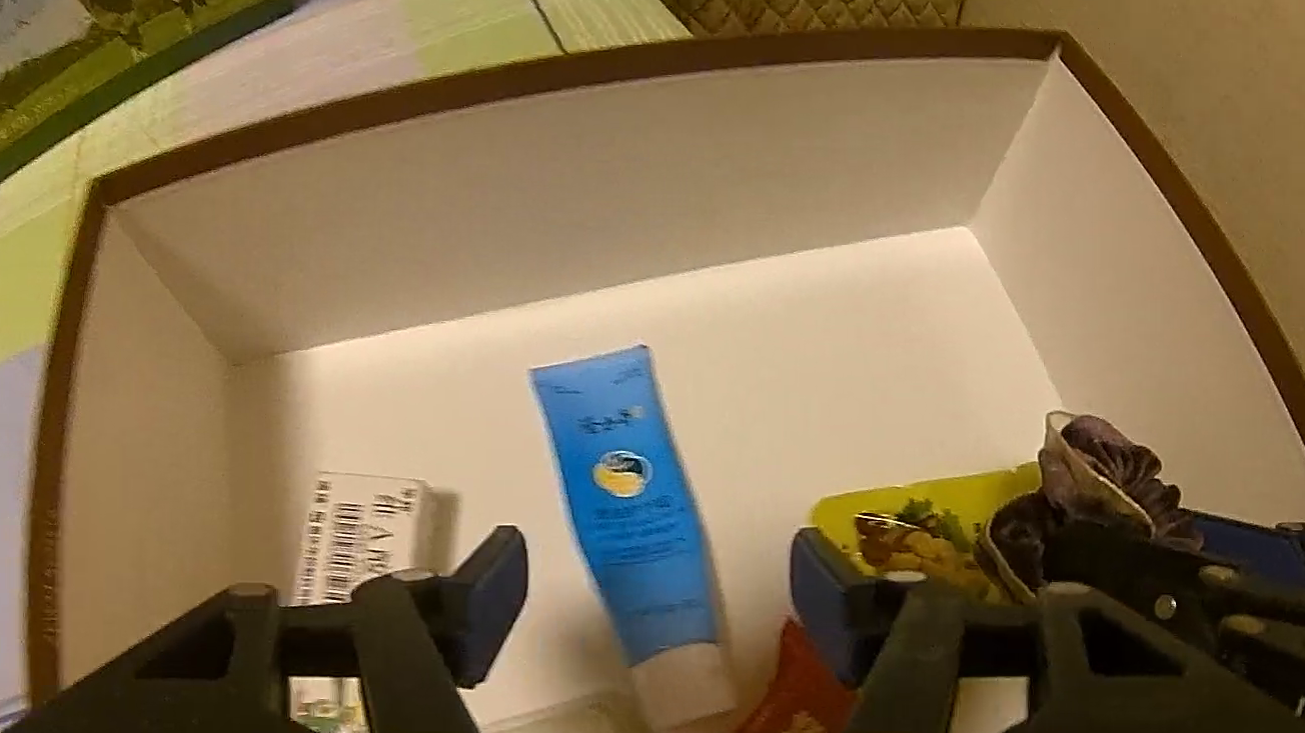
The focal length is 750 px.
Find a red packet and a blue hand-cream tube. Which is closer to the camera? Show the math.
Red packet: pixel (807, 706), depth ≈ 20.8 cm
Blue hand-cream tube: pixel (633, 517), depth ≈ 24.4 cm
Comparison: 20.8 < 24.4
Answer: red packet
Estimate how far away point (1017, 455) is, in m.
0.274
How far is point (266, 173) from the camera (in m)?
0.197
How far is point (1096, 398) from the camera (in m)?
0.262
